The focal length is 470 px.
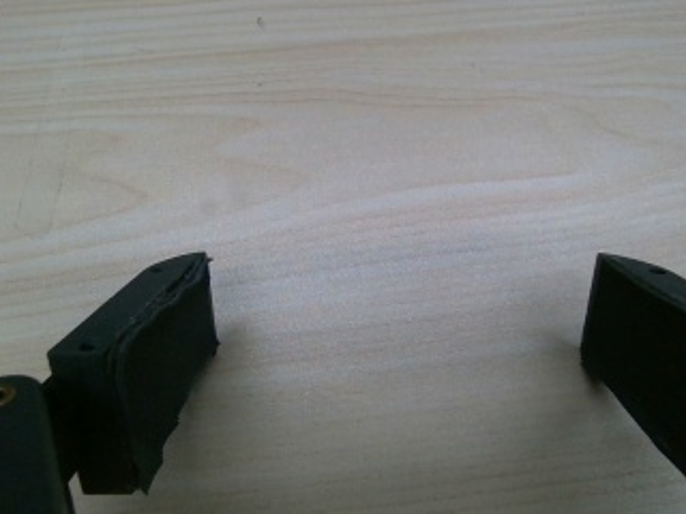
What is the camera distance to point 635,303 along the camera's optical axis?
0.248ft

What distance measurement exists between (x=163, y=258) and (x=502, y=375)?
0.09m

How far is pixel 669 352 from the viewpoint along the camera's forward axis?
6.9 centimetres

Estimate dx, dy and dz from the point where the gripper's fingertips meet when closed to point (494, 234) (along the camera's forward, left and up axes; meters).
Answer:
(0.004, -0.025, 0.013)

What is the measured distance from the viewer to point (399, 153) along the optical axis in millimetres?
130

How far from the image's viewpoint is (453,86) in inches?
5.58

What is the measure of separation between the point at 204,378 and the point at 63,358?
0.142 ft

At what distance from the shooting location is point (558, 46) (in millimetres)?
148

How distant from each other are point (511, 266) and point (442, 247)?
0.02 metres

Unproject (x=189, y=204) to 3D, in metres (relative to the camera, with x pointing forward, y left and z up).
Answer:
(0.125, 0.041, 0.014)

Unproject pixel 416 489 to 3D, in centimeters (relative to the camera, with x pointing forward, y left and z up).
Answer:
(9.2, -1.5, -4.6)

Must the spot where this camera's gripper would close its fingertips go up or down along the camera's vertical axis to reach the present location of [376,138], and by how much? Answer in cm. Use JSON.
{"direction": "up", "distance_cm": 4.2}

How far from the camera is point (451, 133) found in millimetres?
133

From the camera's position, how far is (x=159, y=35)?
0.514 feet

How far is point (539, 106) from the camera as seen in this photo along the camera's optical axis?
0.14m

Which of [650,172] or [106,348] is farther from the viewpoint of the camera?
[650,172]

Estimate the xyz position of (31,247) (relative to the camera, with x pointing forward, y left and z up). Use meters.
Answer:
(0.121, 0.079, 0.002)

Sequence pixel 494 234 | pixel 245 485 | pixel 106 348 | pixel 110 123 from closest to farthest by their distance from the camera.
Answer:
pixel 106 348
pixel 245 485
pixel 494 234
pixel 110 123

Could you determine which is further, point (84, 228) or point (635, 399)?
point (84, 228)

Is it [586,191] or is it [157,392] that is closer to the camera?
[157,392]

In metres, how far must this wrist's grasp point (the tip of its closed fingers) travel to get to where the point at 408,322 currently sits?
0.01

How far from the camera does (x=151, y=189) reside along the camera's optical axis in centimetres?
12.7

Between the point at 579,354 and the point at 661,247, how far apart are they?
0.124ft

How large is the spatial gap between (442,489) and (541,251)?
6.1cm

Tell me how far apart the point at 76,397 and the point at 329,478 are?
0.167 feet

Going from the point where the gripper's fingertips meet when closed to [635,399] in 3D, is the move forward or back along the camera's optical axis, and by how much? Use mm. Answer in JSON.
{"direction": "back", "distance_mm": 37}

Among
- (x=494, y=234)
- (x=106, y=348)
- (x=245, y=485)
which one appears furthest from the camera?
(x=494, y=234)
